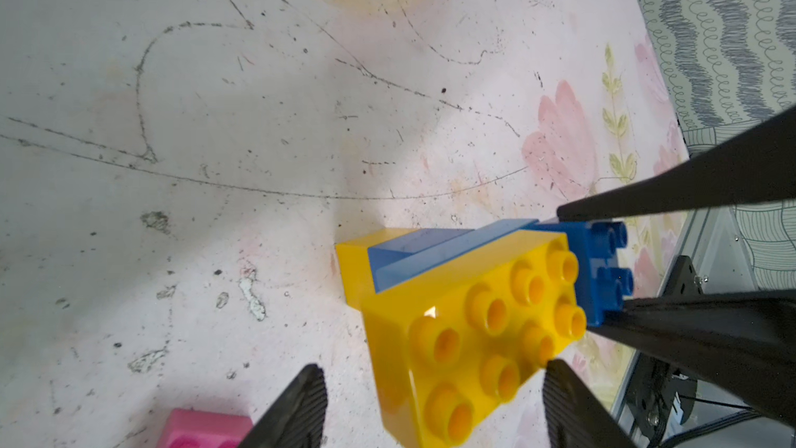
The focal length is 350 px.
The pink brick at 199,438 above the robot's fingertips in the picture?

no

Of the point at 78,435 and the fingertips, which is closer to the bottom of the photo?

the point at 78,435

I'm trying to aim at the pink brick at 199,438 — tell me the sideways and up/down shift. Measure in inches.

left by 3.4 inches, then down by 1.9 inches

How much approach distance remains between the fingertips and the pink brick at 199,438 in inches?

0.5 inches

